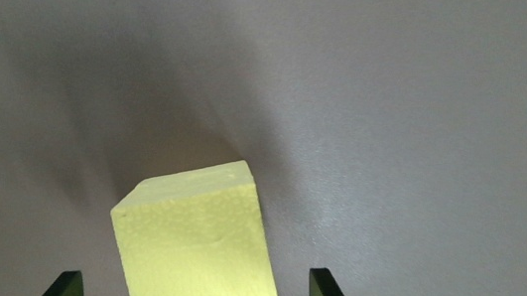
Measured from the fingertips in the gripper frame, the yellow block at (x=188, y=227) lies 0 inches to the left, 1 inch up and 1 inch back.
